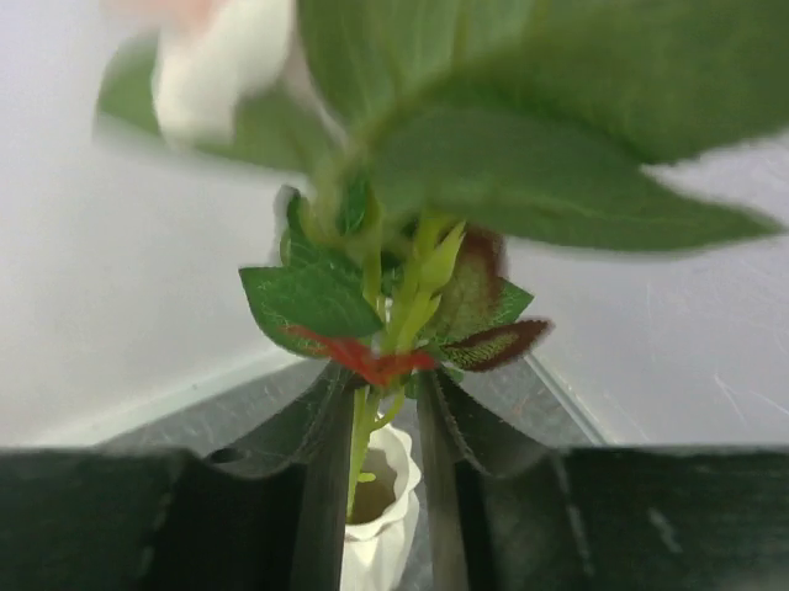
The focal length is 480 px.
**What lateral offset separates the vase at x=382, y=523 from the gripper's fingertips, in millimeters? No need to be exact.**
3 mm to the left.

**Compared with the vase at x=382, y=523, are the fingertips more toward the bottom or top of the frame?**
Top.

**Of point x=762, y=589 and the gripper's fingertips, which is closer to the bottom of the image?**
Point x=762, y=589.

